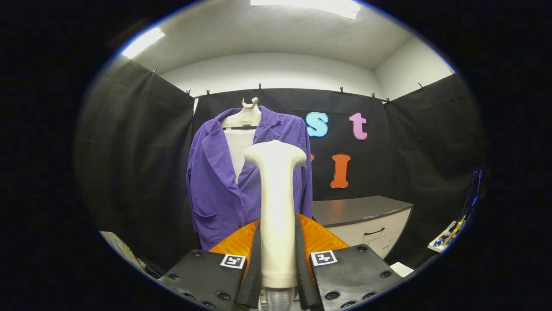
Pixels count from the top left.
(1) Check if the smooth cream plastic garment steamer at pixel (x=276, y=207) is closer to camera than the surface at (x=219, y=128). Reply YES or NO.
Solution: YES
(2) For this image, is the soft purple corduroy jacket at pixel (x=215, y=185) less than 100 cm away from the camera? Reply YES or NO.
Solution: YES
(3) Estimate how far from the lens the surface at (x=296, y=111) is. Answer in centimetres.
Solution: The camera is 117.1 cm from the surface at (x=296, y=111).
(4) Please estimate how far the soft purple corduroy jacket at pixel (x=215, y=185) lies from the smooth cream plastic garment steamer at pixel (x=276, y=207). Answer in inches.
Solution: About 14.9 in.
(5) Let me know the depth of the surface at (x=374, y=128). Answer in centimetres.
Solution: Somewhere near 111.7 cm.
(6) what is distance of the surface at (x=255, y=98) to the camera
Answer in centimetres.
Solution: 50.0 cm, roughly.
